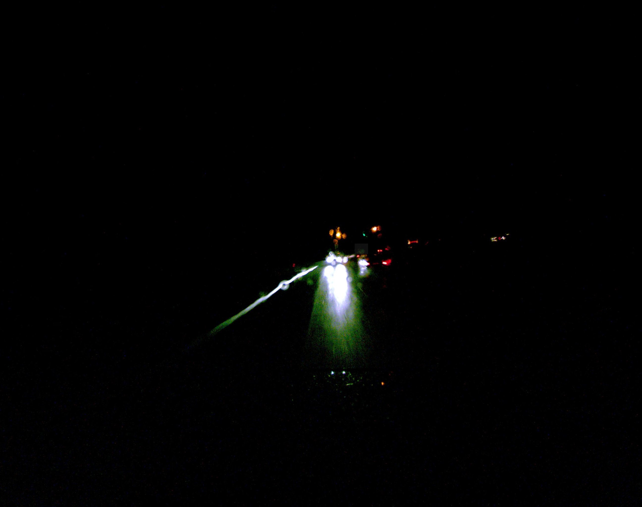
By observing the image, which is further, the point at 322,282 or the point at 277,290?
the point at 322,282

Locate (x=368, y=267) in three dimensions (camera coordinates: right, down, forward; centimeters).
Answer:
(339, 84, 1649)

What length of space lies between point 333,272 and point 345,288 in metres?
8.33

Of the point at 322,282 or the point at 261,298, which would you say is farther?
the point at 322,282

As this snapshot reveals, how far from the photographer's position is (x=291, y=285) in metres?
12.5

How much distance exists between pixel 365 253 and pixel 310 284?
1295 inches

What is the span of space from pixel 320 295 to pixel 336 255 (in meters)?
24.1

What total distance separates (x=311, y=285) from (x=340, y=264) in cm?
1943

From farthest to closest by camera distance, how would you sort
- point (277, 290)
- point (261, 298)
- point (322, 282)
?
point (322, 282) > point (277, 290) > point (261, 298)

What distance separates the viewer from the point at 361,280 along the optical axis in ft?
41.8

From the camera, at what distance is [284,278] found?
14.5 metres

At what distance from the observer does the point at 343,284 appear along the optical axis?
11.8 m

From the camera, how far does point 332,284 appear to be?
1178 centimetres

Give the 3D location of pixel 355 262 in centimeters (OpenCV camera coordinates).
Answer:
(494, 98, 3399)

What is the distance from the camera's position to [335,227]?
7955cm

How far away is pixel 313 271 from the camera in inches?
833

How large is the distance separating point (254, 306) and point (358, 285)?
5.57 m

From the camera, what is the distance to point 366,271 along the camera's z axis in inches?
683

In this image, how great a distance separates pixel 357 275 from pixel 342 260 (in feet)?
56.2

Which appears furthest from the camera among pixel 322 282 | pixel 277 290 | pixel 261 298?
pixel 322 282

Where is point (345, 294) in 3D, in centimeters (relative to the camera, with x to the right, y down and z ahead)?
(90, 150, 885)

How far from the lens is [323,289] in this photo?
35.0 ft
